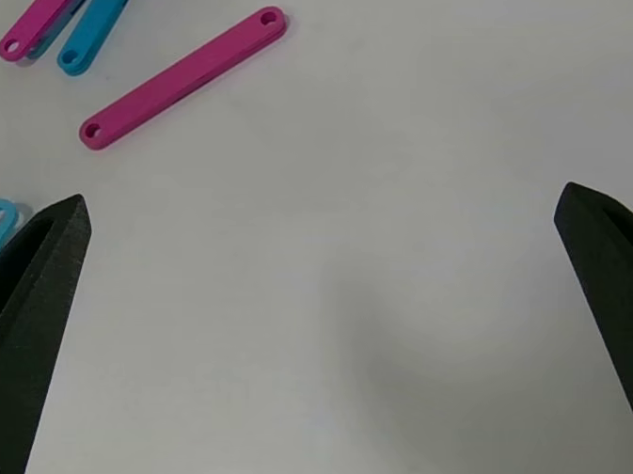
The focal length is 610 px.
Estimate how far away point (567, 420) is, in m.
0.233
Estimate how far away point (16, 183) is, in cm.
33.4
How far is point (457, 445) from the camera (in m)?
0.238
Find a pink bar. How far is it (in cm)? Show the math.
Pixel: (231, 48)
Endpoints: (82, 141), (283, 15)
Size in the image = √((283 − 82)² + (141 − 15)²) = 237 px
True size ≈ 12.7 cm
Depth = focal length × true size / size in the image = 610 × 12.7 / 237 = 32.7 cm
